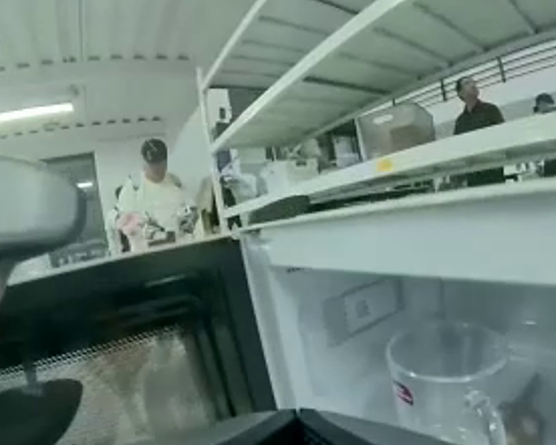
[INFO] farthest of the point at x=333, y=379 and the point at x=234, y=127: the point at x=234, y=127
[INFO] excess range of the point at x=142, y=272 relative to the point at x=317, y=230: 1.5 inches
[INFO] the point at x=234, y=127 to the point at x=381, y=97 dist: 29.1 inches
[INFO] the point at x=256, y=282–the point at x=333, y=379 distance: 5.5 inches
